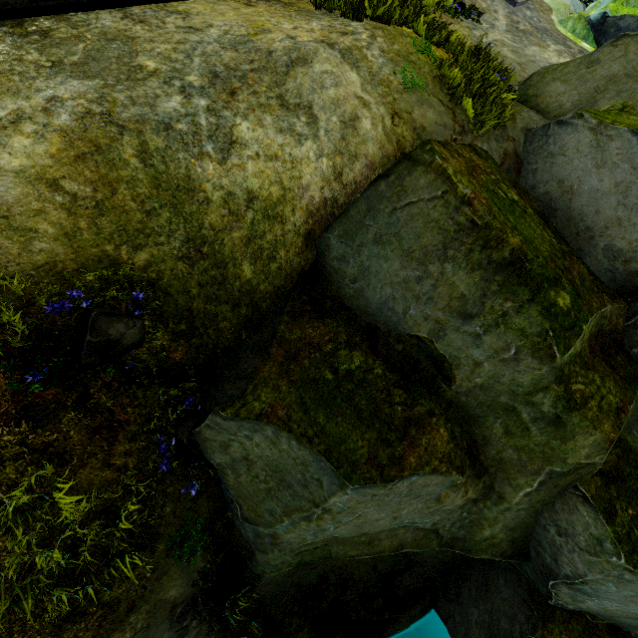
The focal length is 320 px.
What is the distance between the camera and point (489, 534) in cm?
448

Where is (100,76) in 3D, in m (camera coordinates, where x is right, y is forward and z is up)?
(-2.79, 4.07, 3.10)

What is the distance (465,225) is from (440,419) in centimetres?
227

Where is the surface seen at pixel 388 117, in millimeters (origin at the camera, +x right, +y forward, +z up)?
(1035, 4766, 3016)

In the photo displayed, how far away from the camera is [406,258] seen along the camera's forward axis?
389 centimetres

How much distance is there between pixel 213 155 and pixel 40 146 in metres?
1.82

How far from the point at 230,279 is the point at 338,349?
176cm

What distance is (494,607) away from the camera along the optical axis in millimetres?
5820

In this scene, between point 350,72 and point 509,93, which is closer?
point 350,72

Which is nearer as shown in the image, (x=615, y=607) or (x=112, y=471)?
(x=112, y=471)

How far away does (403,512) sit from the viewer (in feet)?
13.4

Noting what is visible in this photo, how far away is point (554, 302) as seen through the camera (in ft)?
11.0

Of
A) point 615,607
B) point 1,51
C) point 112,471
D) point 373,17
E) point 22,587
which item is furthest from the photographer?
point 373,17

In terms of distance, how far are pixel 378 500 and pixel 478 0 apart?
1363 cm

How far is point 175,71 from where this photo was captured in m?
4.34

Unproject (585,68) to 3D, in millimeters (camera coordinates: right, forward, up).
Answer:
(4820, 5766, 4531)

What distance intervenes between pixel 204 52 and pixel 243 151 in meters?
1.69

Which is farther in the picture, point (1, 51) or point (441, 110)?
point (441, 110)

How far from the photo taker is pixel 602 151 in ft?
14.9

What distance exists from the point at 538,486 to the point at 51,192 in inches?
256

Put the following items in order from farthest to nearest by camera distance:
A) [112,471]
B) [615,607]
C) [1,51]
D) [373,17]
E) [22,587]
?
[373,17]
[615,607]
[1,51]
[112,471]
[22,587]

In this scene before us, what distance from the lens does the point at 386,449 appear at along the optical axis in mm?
3502

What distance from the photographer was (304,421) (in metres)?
3.60
